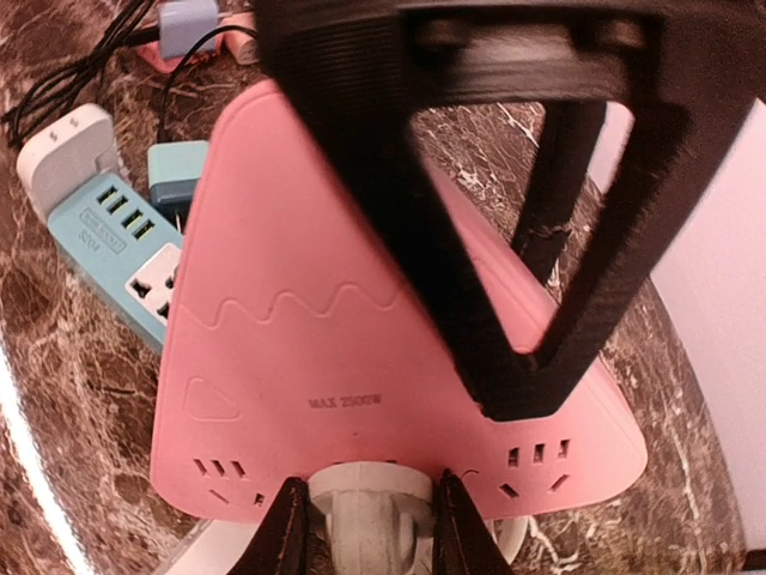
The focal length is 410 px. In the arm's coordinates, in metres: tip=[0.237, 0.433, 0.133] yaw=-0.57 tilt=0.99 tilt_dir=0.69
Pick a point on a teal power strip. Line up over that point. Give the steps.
Teal power strip: pixel (110, 234)
Going straight down, the gripper lands at: (373, 496)
Offset right in the picture ≈ -0.103 m
Offset up in the picture ≈ 0.107 m
Picture right, in the arm's axes = (cos(yaw), sin(yaw)) = (cos(-0.57), sin(-0.57)) = (0.842, -0.540)
Picture up, in the arm's axes = (-sin(yaw), cos(yaw)) = (0.540, 0.842)
Move = offset right × picture right + offset up × picture up = -0.103 × (0.842, -0.540) + 0.107 × (0.540, 0.842) = (-0.029, 0.146) m
Goal = tip + move = (0.237, 0.433) + (-0.029, 0.146) = (0.208, 0.579) m
Distance to move = √((-0.029)² + 0.146²) = 0.149 m
Lined up before the move (within 0.02 m)? 0.149 ≥ 0.02, so no
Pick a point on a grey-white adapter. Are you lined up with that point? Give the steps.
Grey-white adapter: pixel (76, 150)
Going straight down, the gripper lands at: (373, 496)
Offset right in the picture ≈ -0.131 m
Offset up in the picture ≈ 0.136 m
Picture right, in the arm's axes = (cos(yaw), sin(yaw)) = (cos(-0.57), sin(-0.57)) = (0.842, -0.540)
Picture up, in the arm's axes = (-sin(yaw), cos(yaw)) = (0.540, 0.842)
Move = offset right × picture right + offset up × picture up = -0.131 × (0.842, -0.540) + 0.136 × (0.540, 0.842) = (-0.037, 0.185) m
Goal = tip + move = (0.237, 0.433) + (-0.037, 0.185) = (0.200, 0.618) m
Distance to move = √((-0.037)² + 0.185²) = 0.189 m
Lined up (within 0.02 m)? 0.189 ≥ 0.02, so no
